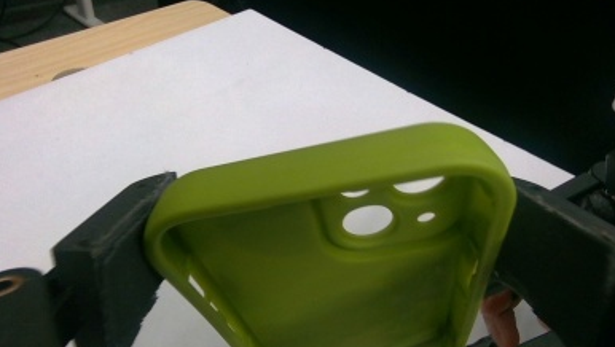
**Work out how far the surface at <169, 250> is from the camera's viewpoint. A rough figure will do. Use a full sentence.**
The camera sees the surface at <169, 250> at a depth of 8cm.

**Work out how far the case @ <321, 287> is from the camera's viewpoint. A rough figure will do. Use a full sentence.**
The camera sees the case @ <321, 287> at a depth of 10cm.

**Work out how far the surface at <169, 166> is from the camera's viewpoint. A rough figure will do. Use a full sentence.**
The camera sees the surface at <169, 166> at a depth of 27cm.

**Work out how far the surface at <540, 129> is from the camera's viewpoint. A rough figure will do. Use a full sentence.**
The camera sees the surface at <540, 129> at a depth of 75cm.

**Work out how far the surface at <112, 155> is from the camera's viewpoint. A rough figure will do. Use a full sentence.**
The camera sees the surface at <112, 155> at a depth of 26cm.

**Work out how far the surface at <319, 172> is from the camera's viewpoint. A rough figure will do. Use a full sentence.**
The camera sees the surface at <319, 172> at a depth of 7cm.

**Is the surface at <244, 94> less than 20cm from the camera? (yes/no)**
no

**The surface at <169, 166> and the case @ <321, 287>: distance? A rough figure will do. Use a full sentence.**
Taking depth into account, the surface at <169, 166> and the case @ <321, 287> are 21cm apart.

